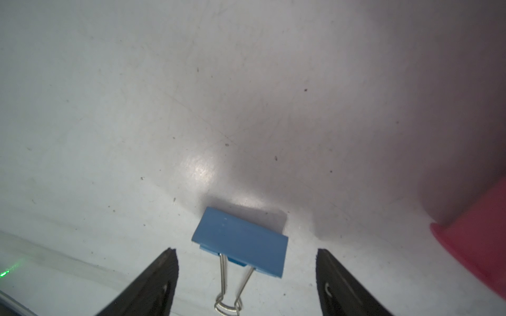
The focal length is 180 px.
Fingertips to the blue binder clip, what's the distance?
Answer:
The blue binder clip lies roughly 0.3 inches from the fingertips.
